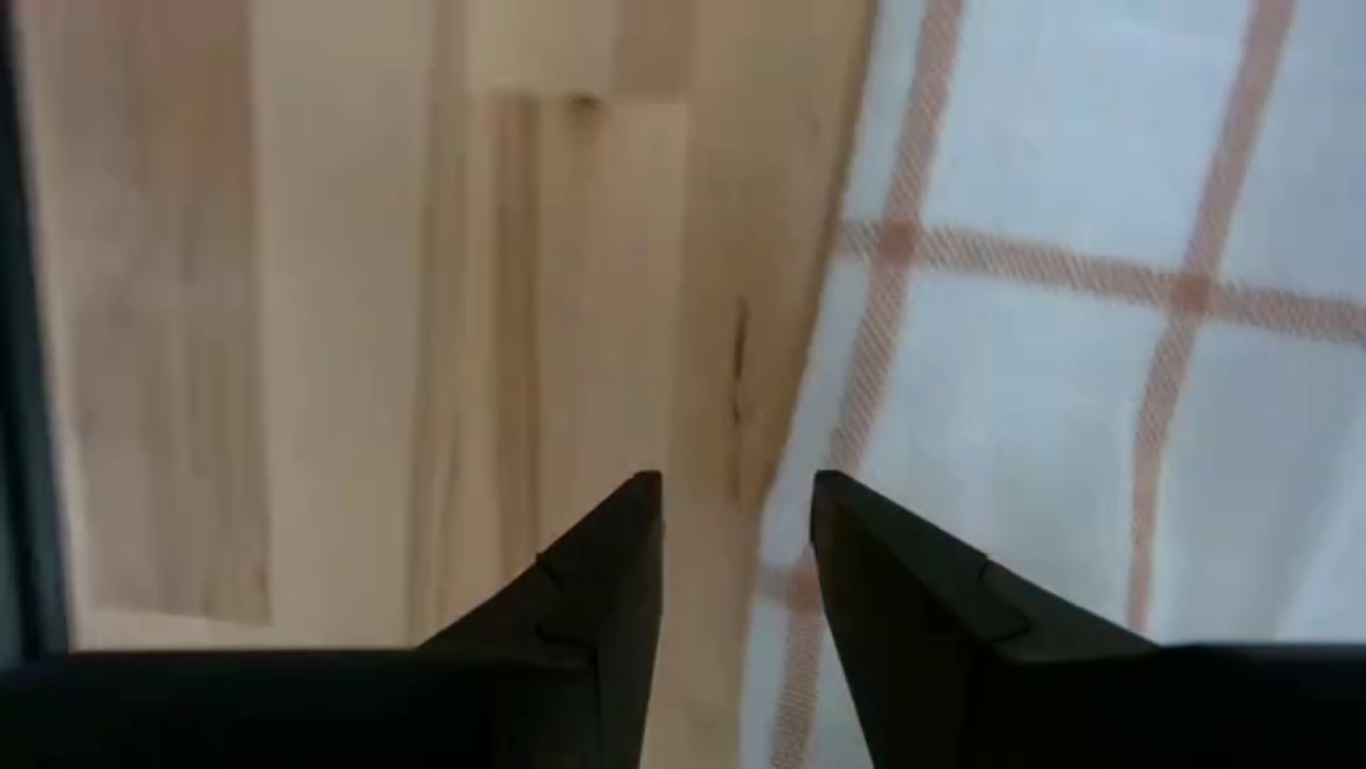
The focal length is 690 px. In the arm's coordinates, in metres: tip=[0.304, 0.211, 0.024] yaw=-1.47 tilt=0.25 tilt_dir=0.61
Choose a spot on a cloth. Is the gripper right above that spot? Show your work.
Cloth: at (1083, 383)
Going straight down, the gripper lands at: (752, 454)
Error right in the image ~ 0.066 m
Error up in the image ~ 0.014 m
Image right, in the arm's axes = (cos(yaw), sin(yaw)) = (cos(-1.47), sin(-1.47)) = (0.101, -0.995)
Image up, in the arm's axes = (-sin(yaw), cos(yaw)) = (0.995, 0.101)
Move = error right * image right + error up * image up = 0.066 * (0.101, -0.995) + 0.014 * (0.995, 0.101) = (0.021, -0.064) m
Goal = tip + move = (0.304, 0.211) + (0.021, -0.064) = (0.325, 0.147) m
Distance to move = sqrt(0.021**2 + (-0.064)**2) = 0.067 m
Lined up (within 0.02 m)? 0.067 >= 0.02, so no
